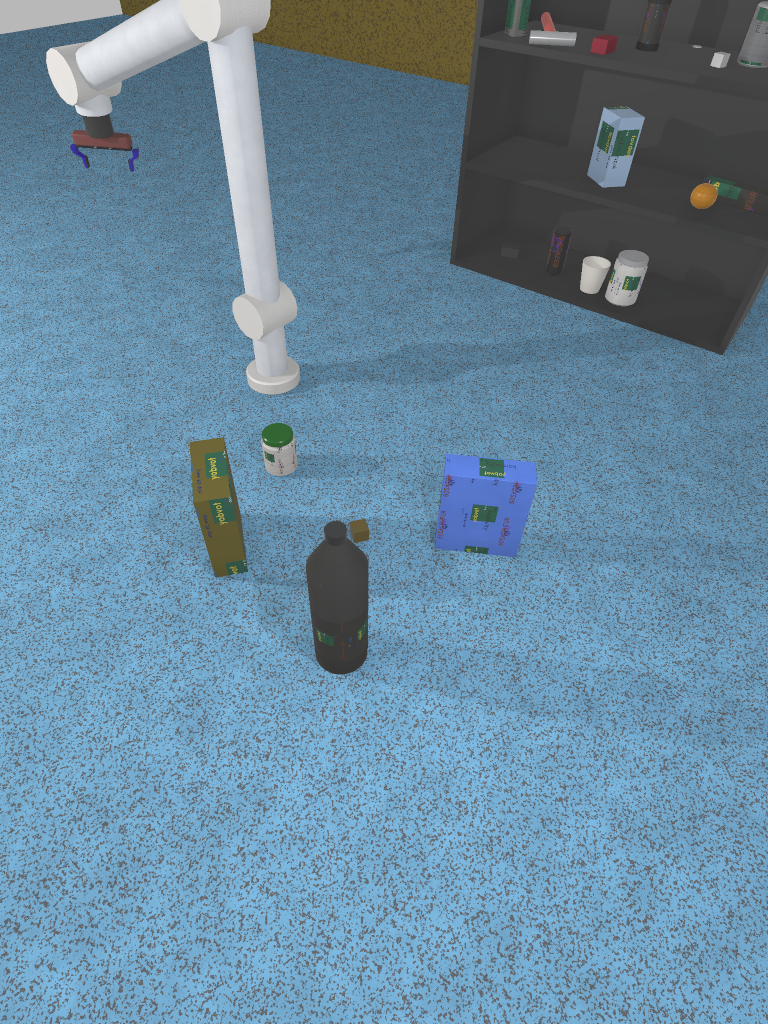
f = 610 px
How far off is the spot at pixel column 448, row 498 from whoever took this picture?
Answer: Approx. 1080 millimeters.
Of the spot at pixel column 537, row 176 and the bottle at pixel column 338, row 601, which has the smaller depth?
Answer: The bottle at pixel column 338, row 601.
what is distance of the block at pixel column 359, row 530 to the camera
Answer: Approx. 1172 millimeters.
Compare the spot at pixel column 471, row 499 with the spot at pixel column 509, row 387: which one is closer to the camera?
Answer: The spot at pixel column 471, row 499.
